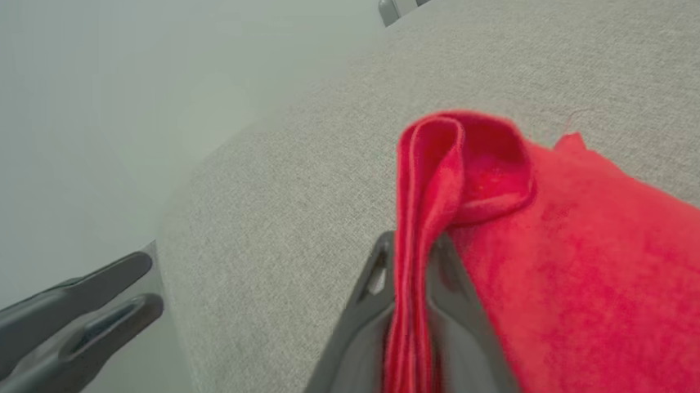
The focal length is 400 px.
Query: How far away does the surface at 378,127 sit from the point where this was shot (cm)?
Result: Roughly 30.1cm from the viewpoint.
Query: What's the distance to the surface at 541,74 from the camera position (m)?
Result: Looks like 0.257m.
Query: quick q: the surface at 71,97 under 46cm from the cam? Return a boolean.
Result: False
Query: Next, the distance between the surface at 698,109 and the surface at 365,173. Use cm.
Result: Estimated: 18.5cm.
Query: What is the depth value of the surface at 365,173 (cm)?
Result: Its depth is about 26.8cm.
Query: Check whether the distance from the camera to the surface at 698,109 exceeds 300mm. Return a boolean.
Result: False
